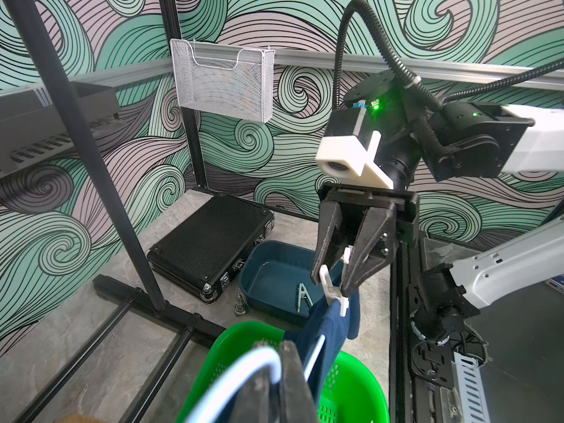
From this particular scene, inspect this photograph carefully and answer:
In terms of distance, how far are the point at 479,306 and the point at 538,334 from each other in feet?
0.912

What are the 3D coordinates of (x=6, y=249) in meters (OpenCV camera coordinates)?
(-0.534, 0.067, 0.428)

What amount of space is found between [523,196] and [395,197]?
0.606m

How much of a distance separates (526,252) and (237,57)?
63.6 centimetres

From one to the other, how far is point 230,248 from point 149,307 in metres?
0.204

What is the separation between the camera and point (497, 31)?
1.539ft

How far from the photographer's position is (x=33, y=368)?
16.34 inches

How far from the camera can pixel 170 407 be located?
0.387 m

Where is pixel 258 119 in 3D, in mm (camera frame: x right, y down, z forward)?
(-63, -223, 620)

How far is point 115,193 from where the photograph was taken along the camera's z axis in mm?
317

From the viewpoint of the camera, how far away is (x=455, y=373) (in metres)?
0.448

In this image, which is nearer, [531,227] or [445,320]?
[445,320]

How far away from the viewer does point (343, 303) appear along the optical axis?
0.206 metres

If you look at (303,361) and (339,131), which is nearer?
(303,361)

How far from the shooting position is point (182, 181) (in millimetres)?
837

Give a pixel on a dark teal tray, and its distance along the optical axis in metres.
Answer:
(266, 271), 0.596 metres

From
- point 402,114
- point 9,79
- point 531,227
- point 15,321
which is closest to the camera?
point 402,114

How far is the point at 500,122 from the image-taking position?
237 millimetres

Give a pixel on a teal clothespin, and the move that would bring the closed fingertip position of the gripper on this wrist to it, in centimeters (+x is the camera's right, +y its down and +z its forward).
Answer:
(301, 294), offset (4.8, 13.0, 45.7)
